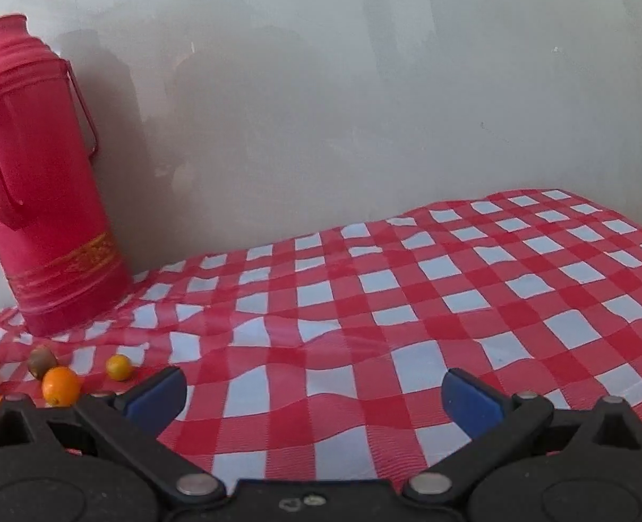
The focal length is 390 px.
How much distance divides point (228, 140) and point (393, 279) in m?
0.26

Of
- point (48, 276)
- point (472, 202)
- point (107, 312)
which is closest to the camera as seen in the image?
point (48, 276)

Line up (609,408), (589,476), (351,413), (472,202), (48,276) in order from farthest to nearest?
1. (472,202)
2. (48,276)
3. (351,413)
4. (609,408)
5. (589,476)

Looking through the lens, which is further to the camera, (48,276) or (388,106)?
(388,106)

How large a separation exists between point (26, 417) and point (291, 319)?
22.4cm

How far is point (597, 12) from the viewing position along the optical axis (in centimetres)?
38.8

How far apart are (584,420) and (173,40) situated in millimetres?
496

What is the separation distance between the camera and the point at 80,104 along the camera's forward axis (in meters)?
0.37

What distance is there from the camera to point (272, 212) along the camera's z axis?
48.0 cm

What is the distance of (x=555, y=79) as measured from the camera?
1.420 ft

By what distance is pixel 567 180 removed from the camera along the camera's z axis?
0.49 meters

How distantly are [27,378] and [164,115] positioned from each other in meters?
0.33

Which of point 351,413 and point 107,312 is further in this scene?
point 107,312

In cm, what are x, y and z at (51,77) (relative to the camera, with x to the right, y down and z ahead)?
(-27.0, -19.0, 30.0)

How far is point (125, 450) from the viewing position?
6.1 cm

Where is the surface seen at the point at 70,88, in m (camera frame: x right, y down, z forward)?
(-0.293, -0.207, 0.366)

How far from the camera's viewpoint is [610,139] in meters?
0.47

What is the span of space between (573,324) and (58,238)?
0.45 m

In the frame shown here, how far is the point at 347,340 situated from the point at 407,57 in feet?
1.15

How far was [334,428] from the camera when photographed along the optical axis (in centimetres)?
19.3

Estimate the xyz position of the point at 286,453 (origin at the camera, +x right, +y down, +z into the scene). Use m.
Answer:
(-0.017, 0.098, 0.186)

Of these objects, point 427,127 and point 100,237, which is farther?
point 427,127

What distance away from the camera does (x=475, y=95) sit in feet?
1.45
